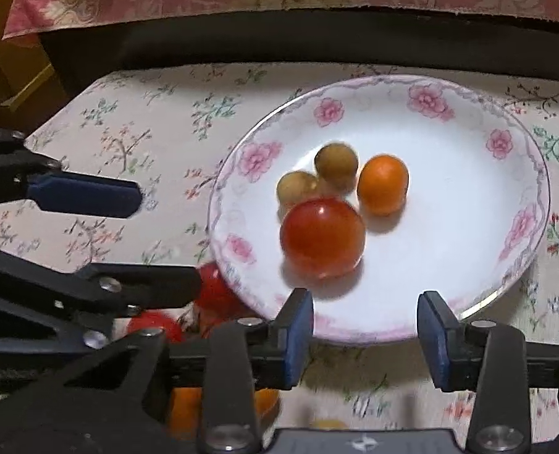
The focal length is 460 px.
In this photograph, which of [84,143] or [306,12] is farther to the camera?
[84,143]

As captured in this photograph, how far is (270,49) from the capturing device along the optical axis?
0.366 m

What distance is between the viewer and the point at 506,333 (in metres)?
0.093

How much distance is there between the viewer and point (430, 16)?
28.3 cm

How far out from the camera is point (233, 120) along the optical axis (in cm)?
34.1

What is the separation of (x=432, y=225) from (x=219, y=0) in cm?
25.5

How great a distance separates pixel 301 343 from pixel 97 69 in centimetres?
46.2

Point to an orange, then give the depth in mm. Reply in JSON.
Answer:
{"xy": [382, 184], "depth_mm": 230}

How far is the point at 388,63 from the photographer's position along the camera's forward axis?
32.8 centimetres

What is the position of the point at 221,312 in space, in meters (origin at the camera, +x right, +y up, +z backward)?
(-0.030, -0.043, -0.230)

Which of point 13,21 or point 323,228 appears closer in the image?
point 323,228

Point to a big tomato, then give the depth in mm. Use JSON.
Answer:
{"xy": [322, 238], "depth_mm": 209}

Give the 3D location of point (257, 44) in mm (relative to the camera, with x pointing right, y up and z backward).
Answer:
(-23, 152, -368)

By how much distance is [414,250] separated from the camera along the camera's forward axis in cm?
22.7

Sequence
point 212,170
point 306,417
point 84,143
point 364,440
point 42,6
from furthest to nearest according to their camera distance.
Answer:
point 42,6, point 84,143, point 212,170, point 306,417, point 364,440

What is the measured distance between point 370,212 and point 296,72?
162 millimetres

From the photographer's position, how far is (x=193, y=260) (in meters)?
0.271

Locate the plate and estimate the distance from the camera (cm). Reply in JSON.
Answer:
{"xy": [483, 260], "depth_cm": 20.7}

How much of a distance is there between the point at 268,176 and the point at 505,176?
13.6 cm

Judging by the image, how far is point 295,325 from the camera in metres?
0.117
